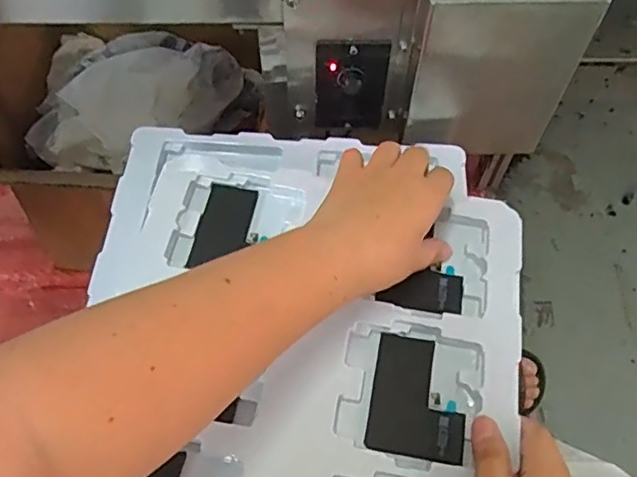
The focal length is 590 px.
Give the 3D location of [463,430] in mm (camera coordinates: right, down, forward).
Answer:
(91, 121, 373)

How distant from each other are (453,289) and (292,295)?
6.52 inches

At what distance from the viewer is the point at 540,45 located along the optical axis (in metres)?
0.429

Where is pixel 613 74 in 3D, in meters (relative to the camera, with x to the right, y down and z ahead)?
(0.702, -0.390, 1.399)

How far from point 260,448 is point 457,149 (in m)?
0.287

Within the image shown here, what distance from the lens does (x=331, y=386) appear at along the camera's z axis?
15.22 inches

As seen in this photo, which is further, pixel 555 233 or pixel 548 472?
pixel 555 233

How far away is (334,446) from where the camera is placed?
0.365 m

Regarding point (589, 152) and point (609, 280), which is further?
point (589, 152)

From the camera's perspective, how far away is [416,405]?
1.260 feet

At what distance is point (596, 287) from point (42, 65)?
104.7 centimetres

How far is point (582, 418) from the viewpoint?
39.25 inches

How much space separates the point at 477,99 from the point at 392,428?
273 millimetres

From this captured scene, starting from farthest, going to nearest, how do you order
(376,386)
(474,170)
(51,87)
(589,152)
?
1. (589,152)
2. (474,170)
3. (51,87)
4. (376,386)

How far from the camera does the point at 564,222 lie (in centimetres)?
119.9

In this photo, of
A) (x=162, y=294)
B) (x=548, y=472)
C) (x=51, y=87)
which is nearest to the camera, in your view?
(x=162, y=294)

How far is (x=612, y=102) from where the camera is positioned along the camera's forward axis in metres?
1.352

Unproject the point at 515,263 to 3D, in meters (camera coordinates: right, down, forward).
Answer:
(0.143, 0.018, 0.428)

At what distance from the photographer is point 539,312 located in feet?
3.613

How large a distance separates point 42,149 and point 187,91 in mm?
237

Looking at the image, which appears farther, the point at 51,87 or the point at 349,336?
the point at 51,87

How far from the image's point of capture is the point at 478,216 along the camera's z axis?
449mm

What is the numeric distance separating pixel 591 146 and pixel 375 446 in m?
1.135
